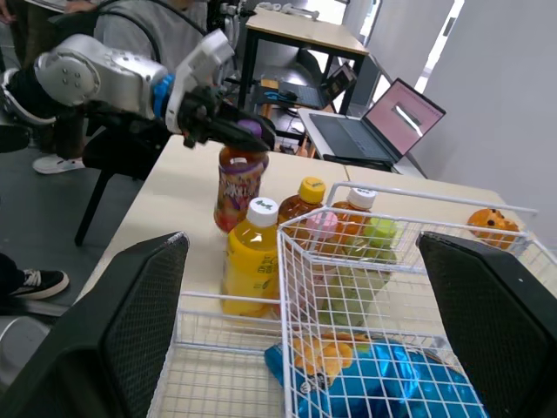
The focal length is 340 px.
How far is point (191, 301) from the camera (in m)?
0.385
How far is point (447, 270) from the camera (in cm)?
8.7
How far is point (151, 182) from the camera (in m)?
0.548
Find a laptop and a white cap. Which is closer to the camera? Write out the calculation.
Laptop: at (395, 124), depth: about 102.4 cm
White cap: at (262, 215), depth: about 31.6 cm
Compare the depths: 31.6 < 102.4
Answer: white cap
